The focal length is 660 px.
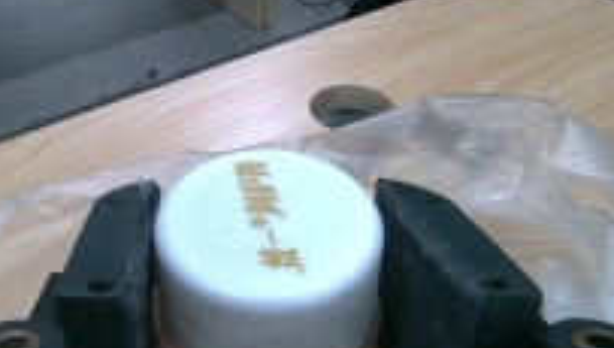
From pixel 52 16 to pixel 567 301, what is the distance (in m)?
1.72

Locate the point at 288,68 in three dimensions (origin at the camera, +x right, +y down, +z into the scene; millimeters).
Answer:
(-14, -68, 430)

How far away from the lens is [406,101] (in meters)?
0.41

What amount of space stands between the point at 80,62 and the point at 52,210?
1.45 m

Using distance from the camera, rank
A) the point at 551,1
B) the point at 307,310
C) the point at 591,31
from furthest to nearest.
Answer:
the point at 551,1 > the point at 591,31 > the point at 307,310

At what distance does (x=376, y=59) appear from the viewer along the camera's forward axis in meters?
0.44

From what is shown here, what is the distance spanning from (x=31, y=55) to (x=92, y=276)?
5.430ft

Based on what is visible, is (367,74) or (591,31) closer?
(367,74)

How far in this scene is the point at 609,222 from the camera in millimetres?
253

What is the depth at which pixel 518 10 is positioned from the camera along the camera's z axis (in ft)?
1.66

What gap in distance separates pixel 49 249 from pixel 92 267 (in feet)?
0.50

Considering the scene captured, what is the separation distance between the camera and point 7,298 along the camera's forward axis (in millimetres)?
200

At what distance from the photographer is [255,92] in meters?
0.41

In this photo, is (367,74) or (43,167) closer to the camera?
(43,167)

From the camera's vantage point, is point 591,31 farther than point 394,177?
Yes

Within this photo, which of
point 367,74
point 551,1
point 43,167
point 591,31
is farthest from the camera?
point 551,1

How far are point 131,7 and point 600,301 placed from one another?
170.6 cm

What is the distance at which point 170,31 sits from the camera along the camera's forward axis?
5.532ft

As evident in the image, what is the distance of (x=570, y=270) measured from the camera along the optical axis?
0.26 metres

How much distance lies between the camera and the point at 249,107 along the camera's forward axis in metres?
0.40

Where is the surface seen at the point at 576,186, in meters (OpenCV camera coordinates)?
(0.090, 0.005, 0.243)

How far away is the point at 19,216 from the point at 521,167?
173 millimetres

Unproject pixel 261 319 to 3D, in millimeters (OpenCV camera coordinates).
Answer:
(-5, 16, 72)
